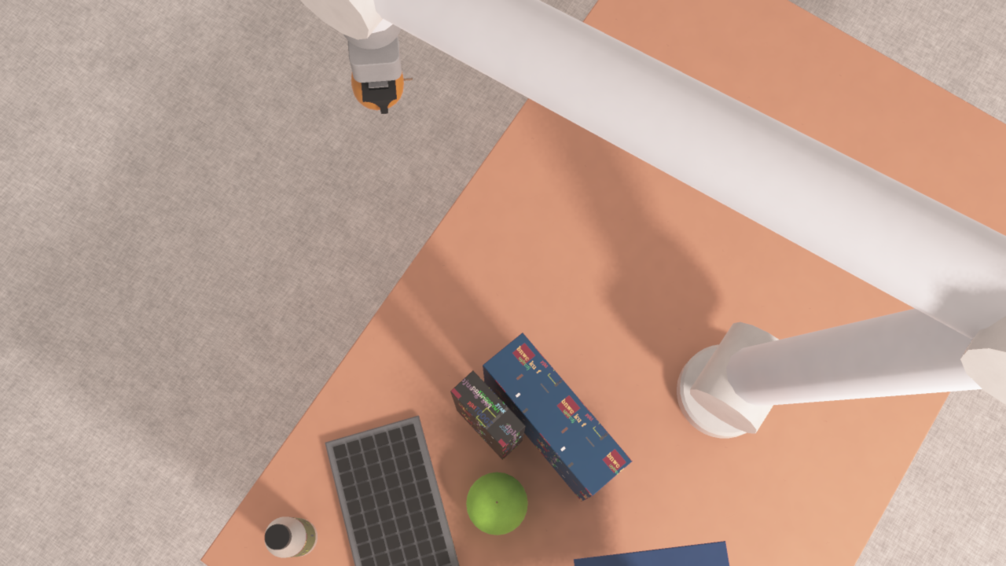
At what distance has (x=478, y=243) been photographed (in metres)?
1.422

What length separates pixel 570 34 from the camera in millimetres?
773

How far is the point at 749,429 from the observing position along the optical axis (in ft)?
4.018

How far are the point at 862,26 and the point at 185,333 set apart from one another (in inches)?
62.27

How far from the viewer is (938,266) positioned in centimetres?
67.4

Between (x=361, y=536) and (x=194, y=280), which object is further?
(x=194, y=280)

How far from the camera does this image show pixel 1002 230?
4.683ft

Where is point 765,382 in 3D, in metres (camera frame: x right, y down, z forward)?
(0.286, 0.109, 1.095)

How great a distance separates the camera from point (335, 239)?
2067mm

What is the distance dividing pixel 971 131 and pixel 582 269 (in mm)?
610

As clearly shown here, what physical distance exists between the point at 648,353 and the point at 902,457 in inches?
14.37

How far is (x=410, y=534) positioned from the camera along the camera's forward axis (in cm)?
130.5

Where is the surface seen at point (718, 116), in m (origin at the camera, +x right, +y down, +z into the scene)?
(0.157, -0.121, 0.731)

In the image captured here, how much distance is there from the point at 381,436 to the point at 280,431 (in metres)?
0.694

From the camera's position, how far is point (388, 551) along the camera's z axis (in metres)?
1.303

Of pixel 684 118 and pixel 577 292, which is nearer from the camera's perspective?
pixel 684 118

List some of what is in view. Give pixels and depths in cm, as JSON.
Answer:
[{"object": "box", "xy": [555, 418], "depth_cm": 119.6}]
